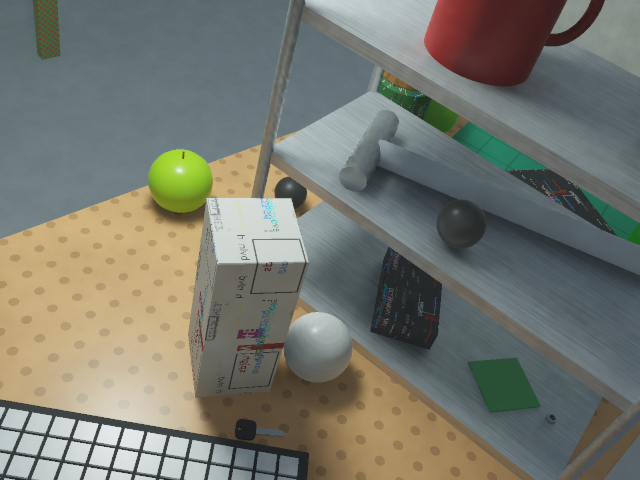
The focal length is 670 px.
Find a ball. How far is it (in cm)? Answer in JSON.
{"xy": [318, 347], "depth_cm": 60.9}
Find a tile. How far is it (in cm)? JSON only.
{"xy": [503, 384], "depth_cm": 68.2}
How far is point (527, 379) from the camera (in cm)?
69.4
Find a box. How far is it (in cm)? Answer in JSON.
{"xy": [406, 302], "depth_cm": 69.8}
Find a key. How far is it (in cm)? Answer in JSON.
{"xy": [253, 430], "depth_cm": 59.9}
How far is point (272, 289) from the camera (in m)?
0.521
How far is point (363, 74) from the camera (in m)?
2.588
